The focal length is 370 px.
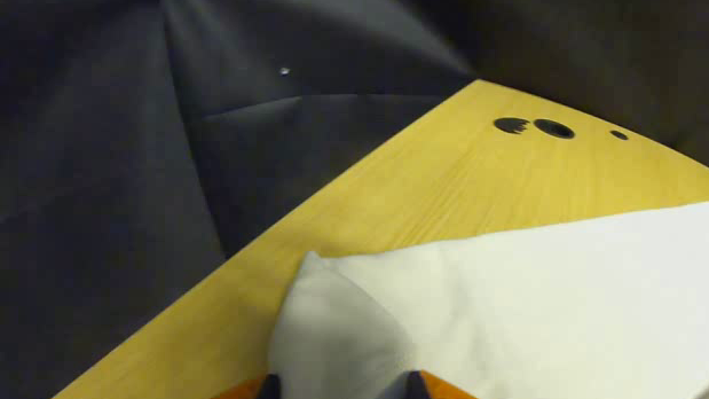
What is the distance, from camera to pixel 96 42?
326mm

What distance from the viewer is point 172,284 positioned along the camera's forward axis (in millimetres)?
488

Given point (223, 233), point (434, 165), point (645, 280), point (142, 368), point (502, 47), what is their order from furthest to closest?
point (223, 233)
point (502, 47)
point (434, 165)
point (645, 280)
point (142, 368)

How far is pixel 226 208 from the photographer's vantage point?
534 millimetres

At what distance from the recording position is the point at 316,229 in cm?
22.4

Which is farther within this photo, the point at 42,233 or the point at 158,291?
the point at 158,291

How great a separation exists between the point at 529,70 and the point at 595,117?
123 millimetres

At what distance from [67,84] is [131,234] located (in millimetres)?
243

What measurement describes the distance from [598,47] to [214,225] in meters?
0.618

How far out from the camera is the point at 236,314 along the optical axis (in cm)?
16.8

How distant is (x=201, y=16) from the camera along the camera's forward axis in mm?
408

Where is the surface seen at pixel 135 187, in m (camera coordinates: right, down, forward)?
(-0.285, -0.024, 0.420)

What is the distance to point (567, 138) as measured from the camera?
36.6 centimetres

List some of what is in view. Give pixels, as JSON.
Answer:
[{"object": "sleeve", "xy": [337, 384]}]

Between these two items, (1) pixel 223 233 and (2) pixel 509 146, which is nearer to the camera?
(2) pixel 509 146

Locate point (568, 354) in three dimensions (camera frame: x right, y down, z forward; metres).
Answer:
(0.102, 0.080, 0.137)

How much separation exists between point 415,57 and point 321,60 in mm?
132

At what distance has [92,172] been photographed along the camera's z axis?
36.8 cm
